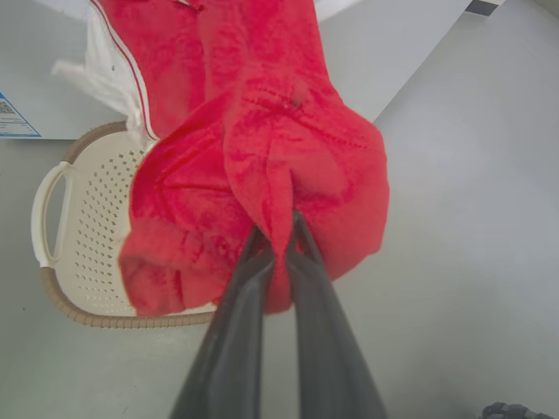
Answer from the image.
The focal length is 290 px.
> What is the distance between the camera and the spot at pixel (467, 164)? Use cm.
65.6
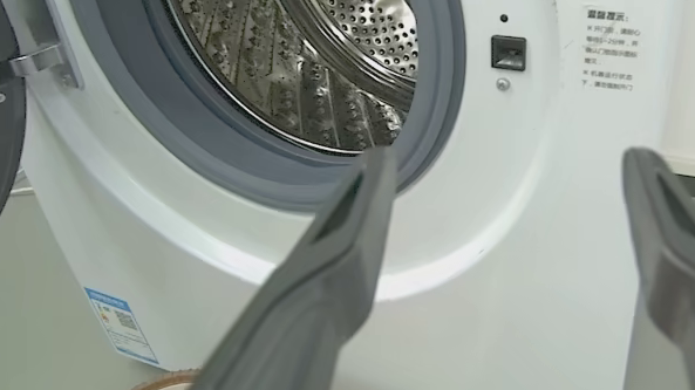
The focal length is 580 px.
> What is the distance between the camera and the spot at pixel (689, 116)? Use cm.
84.7
